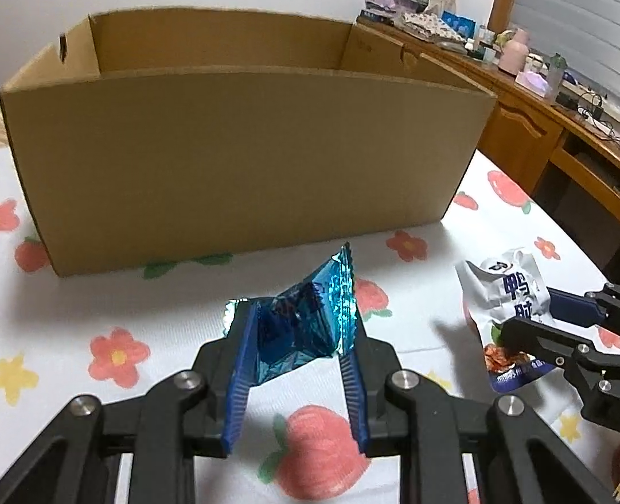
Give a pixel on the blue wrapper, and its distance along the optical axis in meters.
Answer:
(303, 324), 0.113 meters

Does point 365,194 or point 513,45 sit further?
point 513,45

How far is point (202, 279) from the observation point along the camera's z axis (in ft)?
0.677

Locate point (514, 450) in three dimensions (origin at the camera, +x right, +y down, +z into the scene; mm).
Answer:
(42, 41, 55)

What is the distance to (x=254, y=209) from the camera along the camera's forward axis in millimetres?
203

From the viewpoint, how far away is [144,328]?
6.83 inches

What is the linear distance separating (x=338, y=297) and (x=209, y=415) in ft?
0.186

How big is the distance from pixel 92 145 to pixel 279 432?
15.8 cm

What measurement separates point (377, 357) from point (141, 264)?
0.537 feet

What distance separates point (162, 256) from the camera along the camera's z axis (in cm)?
20.2

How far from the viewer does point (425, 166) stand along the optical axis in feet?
0.769

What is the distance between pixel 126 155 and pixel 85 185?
0.028 meters

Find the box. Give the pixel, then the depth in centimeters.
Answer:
[246,163], 17.6 centimeters

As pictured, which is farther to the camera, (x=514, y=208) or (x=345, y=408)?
(x=514, y=208)

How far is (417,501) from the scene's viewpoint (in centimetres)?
4.8

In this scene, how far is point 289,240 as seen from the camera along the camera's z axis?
0.236 metres

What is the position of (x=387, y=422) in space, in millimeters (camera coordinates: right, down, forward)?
(18, 39, 72)

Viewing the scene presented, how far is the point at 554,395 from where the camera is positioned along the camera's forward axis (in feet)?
0.597

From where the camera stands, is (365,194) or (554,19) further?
(554,19)
